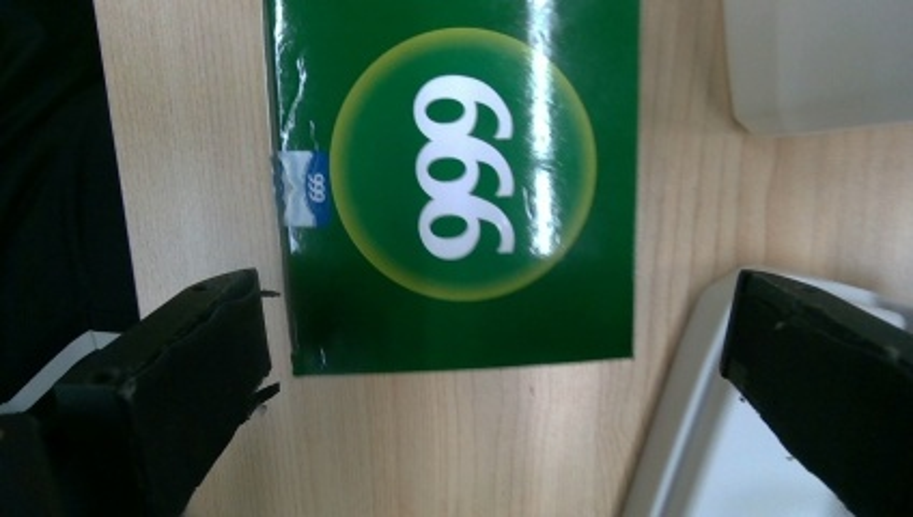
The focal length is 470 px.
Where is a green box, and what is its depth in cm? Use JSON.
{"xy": [455, 104], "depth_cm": 9.3}
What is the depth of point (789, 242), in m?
0.180
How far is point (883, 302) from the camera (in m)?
0.171
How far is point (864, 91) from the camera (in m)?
0.121
